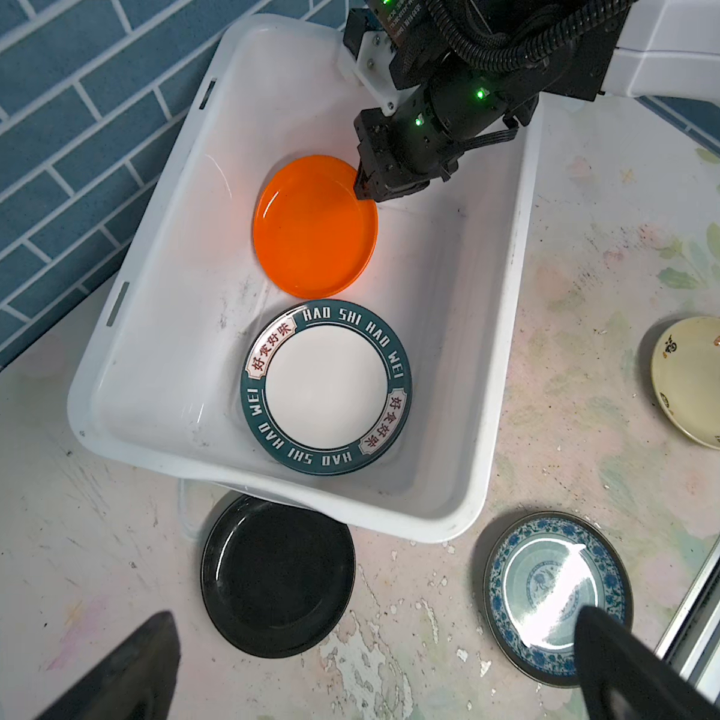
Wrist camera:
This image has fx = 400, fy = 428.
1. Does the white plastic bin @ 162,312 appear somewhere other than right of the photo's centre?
yes
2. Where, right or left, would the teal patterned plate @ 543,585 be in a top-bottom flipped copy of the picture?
right
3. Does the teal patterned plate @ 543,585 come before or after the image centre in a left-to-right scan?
after
